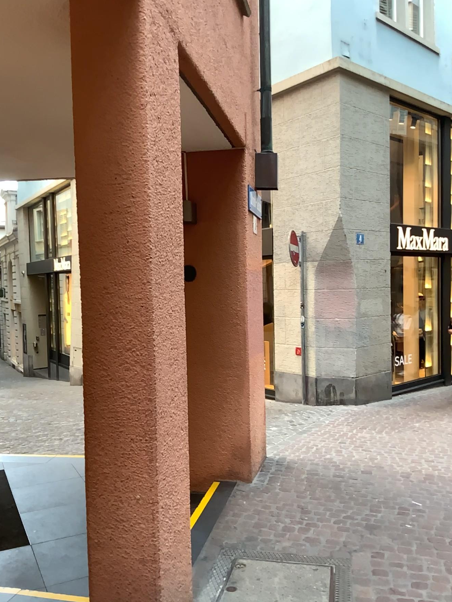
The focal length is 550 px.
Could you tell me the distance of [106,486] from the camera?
6.91ft

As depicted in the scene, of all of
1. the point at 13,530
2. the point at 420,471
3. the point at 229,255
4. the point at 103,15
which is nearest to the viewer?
the point at 103,15

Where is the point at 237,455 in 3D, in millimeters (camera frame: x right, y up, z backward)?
(96, -1281, -4522)

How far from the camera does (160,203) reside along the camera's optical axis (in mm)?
2229

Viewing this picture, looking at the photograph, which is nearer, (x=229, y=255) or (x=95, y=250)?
(x=95, y=250)

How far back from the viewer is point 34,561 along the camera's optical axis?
3414mm

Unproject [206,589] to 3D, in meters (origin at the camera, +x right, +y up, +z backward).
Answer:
(-0.10, -1.46, -2.77)

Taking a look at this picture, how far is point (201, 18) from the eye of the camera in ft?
10.0

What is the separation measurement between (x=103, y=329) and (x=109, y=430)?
39 centimetres

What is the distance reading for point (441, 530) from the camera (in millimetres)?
3512

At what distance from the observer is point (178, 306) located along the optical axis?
2.32 m

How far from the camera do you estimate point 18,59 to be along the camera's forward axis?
2.62 metres

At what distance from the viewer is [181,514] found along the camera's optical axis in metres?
2.21

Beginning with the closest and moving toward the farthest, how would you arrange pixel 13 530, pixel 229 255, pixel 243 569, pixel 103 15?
pixel 103 15 < pixel 243 569 < pixel 13 530 < pixel 229 255

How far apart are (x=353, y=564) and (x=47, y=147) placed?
3.60 meters

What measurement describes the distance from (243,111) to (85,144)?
2563 millimetres

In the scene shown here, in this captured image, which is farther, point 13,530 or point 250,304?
point 250,304

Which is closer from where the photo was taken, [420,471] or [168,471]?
[168,471]

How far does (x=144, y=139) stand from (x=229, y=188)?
2314 millimetres

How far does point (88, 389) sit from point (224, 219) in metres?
2.57

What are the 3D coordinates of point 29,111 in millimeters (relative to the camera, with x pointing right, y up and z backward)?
(-1205, 1163, -3371)

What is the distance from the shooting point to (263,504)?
13.0ft

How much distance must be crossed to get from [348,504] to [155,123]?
9.94 ft
